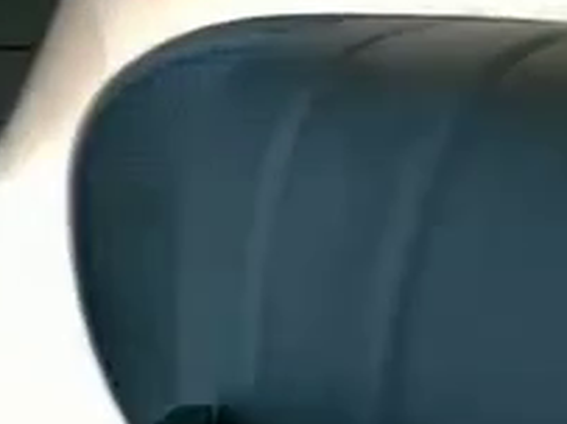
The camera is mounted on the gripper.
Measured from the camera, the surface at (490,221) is 75 millimeters away.
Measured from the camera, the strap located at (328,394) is 93 millimeters away.
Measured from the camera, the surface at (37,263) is 260 millimeters away.
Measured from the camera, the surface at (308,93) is 104 millimeters away.
